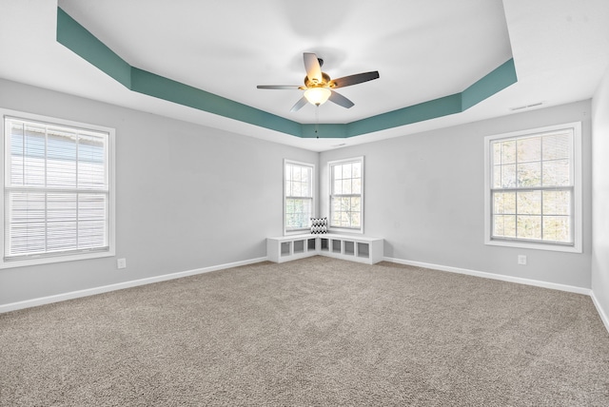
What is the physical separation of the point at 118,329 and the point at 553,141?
215 inches

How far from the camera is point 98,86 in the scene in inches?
120

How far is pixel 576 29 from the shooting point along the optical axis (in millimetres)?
2021

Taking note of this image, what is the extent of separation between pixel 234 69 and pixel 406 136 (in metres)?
3.32

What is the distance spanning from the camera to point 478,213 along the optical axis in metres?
4.29

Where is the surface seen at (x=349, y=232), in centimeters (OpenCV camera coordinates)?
(98, 63, 604)

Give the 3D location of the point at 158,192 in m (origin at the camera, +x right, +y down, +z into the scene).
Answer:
(-2.10, -0.16, 4.01)

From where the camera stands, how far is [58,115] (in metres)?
3.22

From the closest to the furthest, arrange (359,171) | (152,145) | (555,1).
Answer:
(555,1) → (152,145) → (359,171)

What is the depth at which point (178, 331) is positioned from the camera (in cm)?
245

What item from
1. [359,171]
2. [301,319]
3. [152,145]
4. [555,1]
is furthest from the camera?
[359,171]

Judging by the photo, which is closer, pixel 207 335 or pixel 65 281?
pixel 207 335

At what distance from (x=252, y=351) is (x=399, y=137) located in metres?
4.49

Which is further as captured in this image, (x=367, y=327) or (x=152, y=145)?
(x=152, y=145)

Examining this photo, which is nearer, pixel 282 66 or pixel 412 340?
pixel 412 340

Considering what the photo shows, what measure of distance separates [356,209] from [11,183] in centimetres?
520

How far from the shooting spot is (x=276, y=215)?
566cm

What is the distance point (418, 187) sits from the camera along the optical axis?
16.4ft

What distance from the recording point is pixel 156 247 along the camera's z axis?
399cm

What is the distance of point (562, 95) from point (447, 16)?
6.94ft

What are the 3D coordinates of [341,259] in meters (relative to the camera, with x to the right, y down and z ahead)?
(0.73, 1.11, 5.57)

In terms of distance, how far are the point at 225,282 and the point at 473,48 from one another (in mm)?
4041

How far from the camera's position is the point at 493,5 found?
216 cm
